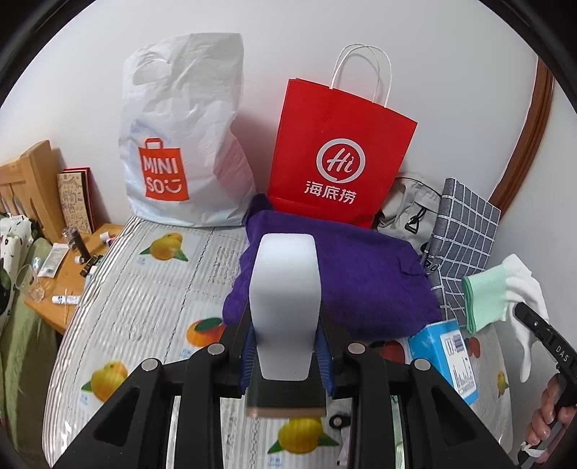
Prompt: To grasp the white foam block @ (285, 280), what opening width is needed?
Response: 3.0 centimetres

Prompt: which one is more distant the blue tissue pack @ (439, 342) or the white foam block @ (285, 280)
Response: the blue tissue pack

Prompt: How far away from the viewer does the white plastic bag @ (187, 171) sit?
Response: 27.1 centimetres

